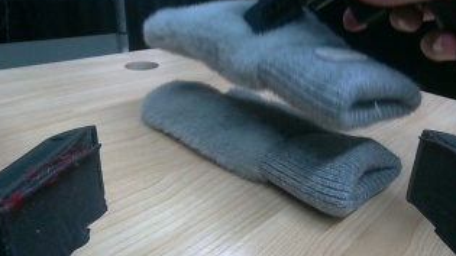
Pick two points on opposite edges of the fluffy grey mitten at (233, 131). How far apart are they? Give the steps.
Real size ≈ 21.4 cm
Edge pixels: (147, 98), (382, 189)
Apparent size = √((382 - 147)² + (189 - 98)²) = 252 px
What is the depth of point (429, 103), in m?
0.39
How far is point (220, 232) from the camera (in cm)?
18.0
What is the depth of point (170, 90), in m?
0.31
